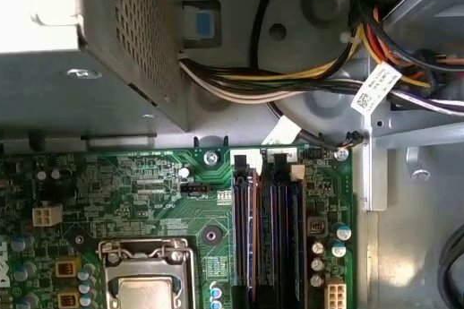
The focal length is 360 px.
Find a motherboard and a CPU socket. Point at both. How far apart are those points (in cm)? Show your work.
Motherboard: pixel (69, 253), depth ≈ 20.1 cm
CPU socket: pixel (149, 271), depth ≈ 19.8 cm
Difference in the image plane ≈ 4.7 cm
Depth difference = 20.1 − 19.8 = 0.3 cm
Distance = √(difference in the image plane² + depth difference²) = √(4.7² + 0.3²) = 4.7 cm
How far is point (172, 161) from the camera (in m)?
0.198
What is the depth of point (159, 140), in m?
0.202
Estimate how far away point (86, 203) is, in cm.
19.9
